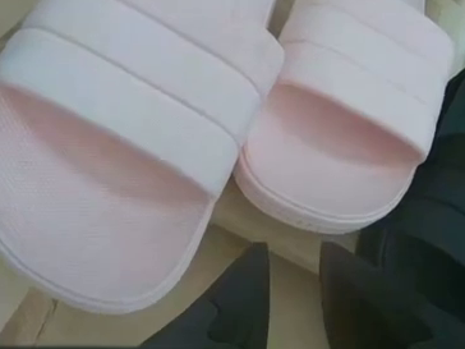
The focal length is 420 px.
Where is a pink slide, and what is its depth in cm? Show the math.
Location: (133, 74)
Edges: (7, 47), (236, 154)
Apparent size = sqrt((236 - 7)**2 + (154 - 47)**2) = 253 px
Physical size ~ 8.8 cm
Distance = focal length * physical size / apparent size = 420 * 8.8 / 253 = 14.6 cm
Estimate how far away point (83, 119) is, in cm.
14.0
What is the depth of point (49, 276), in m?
0.140
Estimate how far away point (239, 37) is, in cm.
16.6
